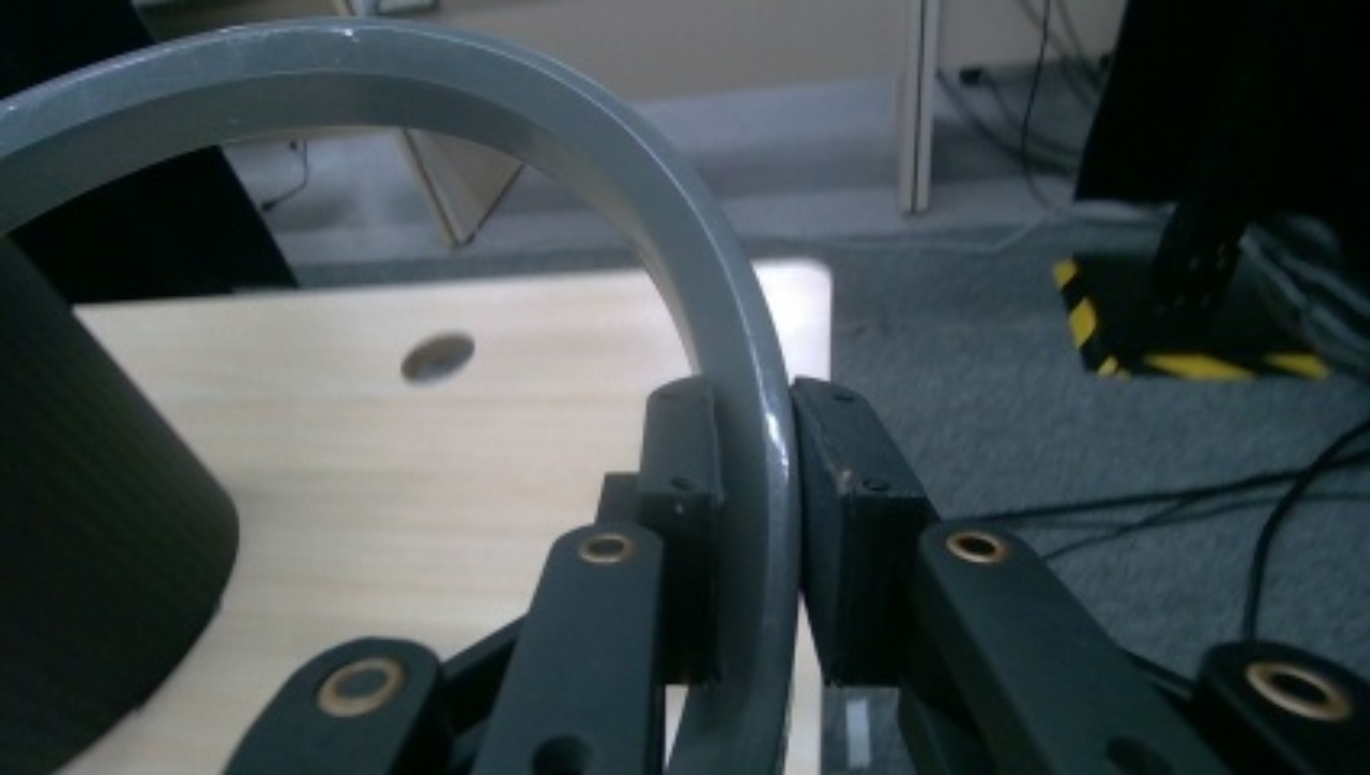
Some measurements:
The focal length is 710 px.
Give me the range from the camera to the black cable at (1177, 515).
98.8 cm
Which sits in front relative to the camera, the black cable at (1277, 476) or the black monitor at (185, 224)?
the black cable
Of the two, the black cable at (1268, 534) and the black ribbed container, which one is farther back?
the black cable
